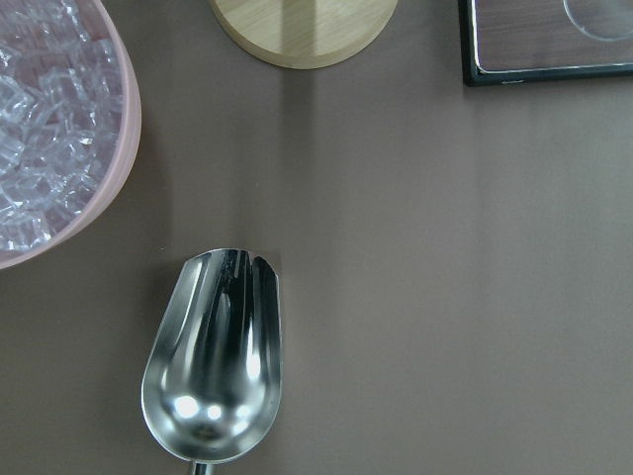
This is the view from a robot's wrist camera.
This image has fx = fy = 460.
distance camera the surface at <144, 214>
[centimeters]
35.2 cm
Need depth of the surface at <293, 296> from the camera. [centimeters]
35.4 cm
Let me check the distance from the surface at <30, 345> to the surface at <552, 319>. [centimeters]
40.6 cm
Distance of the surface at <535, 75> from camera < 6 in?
no
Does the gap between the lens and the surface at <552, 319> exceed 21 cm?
yes
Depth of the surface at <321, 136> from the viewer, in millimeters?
351 mm
